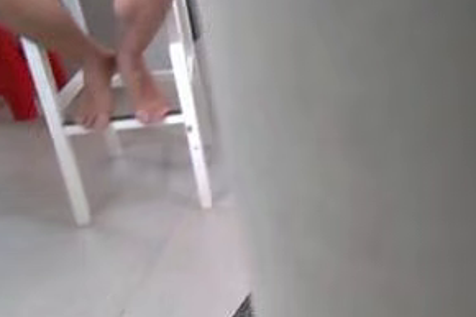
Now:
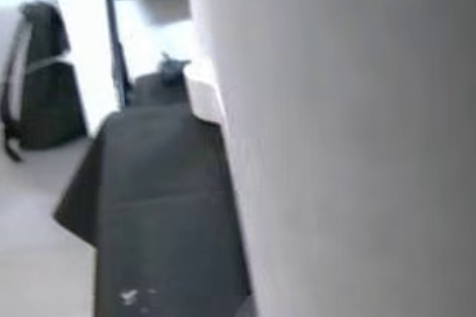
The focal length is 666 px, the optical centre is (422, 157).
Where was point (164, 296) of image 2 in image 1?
hidden
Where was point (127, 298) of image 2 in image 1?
hidden
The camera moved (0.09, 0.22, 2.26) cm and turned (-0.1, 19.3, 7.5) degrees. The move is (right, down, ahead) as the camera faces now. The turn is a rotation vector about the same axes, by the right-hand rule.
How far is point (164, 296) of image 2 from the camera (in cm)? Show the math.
Same point in image 1: hidden, so can't triangulate
Depth by eye ≈ 33.3 cm
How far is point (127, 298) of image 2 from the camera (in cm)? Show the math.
Same point in image 1: hidden, so can't triangulate
Depth by eye ≈ 32.8 cm
